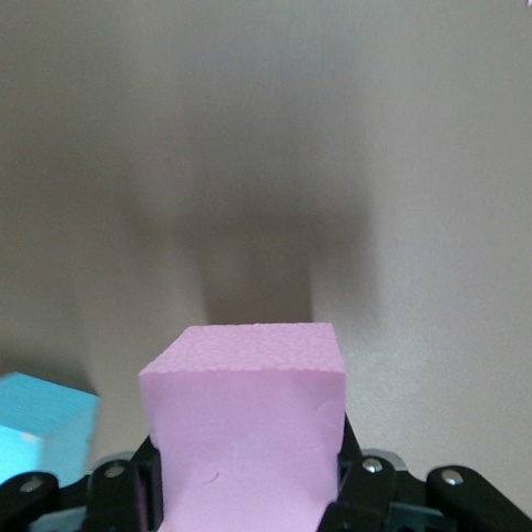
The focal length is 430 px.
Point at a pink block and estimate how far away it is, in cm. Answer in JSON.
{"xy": [245, 399], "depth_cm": 11.6}
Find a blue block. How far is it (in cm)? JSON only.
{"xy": [21, 423], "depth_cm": 22.5}
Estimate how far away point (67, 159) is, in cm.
25.8
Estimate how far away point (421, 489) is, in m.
0.111
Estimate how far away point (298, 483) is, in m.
0.118
